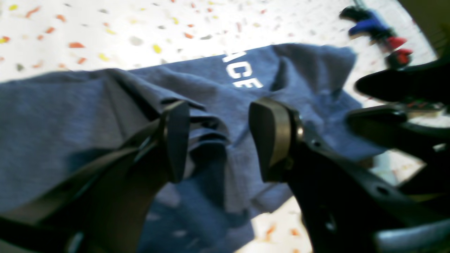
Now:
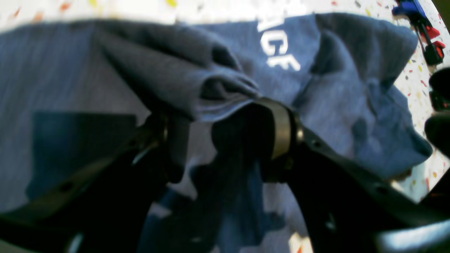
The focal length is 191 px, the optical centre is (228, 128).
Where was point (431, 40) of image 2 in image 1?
[395, 49]
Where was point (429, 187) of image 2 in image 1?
[398, 178]
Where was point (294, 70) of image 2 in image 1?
[256, 88]
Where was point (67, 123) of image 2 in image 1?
[98, 134]
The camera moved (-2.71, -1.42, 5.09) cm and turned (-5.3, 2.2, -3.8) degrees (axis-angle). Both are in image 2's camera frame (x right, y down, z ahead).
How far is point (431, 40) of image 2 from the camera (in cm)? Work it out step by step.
In image 1: (395, 49)
Lens distortion: too large to triangulate
Depth ≈ 33.9 cm
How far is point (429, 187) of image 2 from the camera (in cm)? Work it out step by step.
In image 1: (398, 178)
Lens distortion: too large to triangulate
Depth ≈ 24.4 cm
